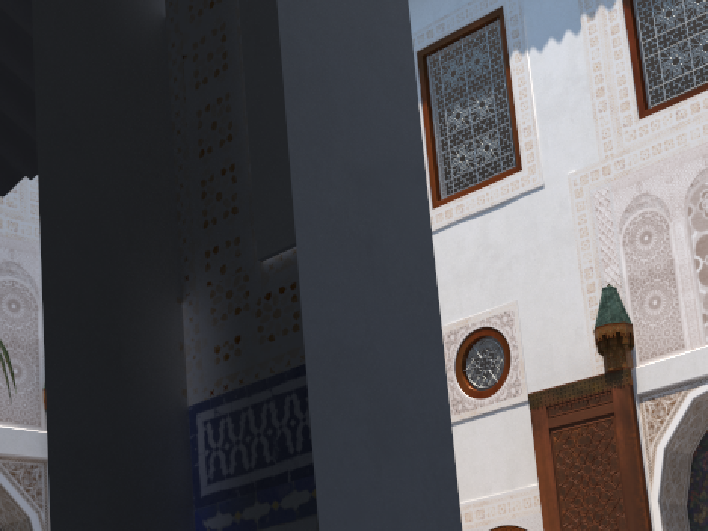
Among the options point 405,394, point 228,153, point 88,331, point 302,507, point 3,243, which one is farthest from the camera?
point 3,243

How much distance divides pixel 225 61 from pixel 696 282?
17.1ft

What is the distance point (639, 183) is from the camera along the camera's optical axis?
656 centimetres

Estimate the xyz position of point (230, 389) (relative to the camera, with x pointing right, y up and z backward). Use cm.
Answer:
(-11, -11, -119)

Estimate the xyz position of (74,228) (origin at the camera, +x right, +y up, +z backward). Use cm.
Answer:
(-24, 3, -121)

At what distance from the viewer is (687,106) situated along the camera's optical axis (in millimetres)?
6447

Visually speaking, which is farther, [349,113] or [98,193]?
[98,193]

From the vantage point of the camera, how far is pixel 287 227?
117cm

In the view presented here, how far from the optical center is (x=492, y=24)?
7.64 metres

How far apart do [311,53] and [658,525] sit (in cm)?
543

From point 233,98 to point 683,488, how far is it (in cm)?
540

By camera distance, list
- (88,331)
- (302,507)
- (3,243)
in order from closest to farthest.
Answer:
1. (302,507)
2. (88,331)
3. (3,243)

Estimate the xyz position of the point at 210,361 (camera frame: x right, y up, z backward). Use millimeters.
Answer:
(-130, -88, -1220)

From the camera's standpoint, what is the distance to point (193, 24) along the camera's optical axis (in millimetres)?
1334

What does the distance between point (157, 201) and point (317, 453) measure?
465mm

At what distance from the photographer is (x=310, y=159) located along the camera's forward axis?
977 millimetres

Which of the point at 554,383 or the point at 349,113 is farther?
the point at 554,383

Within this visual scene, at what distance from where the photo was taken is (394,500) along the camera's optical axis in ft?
3.05

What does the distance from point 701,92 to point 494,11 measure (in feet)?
4.95

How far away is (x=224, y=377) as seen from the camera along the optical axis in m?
1.20

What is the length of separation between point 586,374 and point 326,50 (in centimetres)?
569

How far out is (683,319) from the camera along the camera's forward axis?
621 cm
